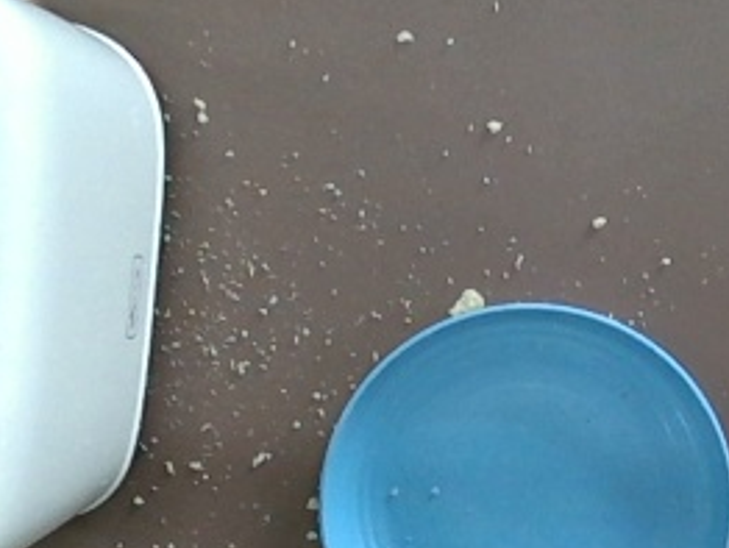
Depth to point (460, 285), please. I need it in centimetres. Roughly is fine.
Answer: 52
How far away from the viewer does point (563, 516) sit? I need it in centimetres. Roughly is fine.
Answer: 51
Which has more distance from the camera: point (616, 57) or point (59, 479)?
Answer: point (616, 57)
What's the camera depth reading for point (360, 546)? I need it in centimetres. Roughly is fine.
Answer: 52
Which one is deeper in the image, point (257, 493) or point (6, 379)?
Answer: point (257, 493)
